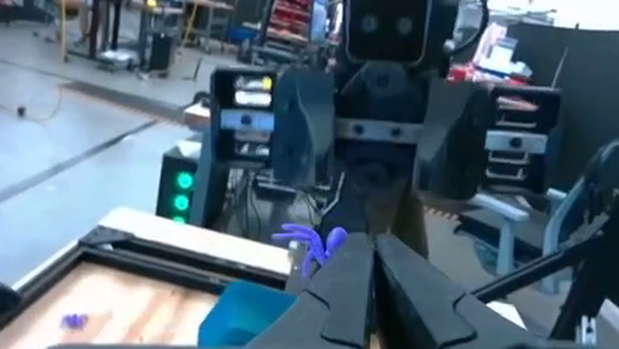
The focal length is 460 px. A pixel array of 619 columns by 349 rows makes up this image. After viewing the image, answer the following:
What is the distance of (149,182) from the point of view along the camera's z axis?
3050 millimetres

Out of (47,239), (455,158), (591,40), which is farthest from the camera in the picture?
(591,40)

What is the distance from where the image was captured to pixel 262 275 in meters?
0.735

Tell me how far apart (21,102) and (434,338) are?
458.7 centimetres

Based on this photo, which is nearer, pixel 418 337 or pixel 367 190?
pixel 418 337

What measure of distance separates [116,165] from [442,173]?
327.2 cm

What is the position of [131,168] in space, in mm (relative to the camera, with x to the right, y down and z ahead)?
(-1218, -43, 3199)

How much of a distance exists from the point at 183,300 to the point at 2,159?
2809 mm

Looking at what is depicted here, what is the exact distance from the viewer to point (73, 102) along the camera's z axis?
4.200m

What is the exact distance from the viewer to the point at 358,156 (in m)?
0.250

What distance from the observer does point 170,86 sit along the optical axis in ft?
17.430

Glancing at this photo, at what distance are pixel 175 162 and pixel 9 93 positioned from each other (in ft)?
9.010

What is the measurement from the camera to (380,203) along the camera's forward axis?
257 mm

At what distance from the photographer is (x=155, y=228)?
799 millimetres

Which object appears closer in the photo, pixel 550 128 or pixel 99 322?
pixel 550 128

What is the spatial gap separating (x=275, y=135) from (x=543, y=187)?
144mm

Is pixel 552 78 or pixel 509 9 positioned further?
pixel 509 9

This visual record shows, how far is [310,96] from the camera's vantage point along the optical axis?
21.8cm

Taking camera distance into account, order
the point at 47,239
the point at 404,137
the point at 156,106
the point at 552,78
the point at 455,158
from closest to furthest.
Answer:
the point at 455,158, the point at 404,137, the point at 47,239, the point at 552,78, the point at 156,106

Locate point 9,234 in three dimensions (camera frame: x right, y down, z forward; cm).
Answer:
(-139.8, 28.0, 218.4)

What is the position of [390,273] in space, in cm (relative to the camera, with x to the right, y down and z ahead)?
(1.5, 1.8, 8.4)

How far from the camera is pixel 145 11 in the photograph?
5341 mm

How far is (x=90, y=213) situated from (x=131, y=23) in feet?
12.798
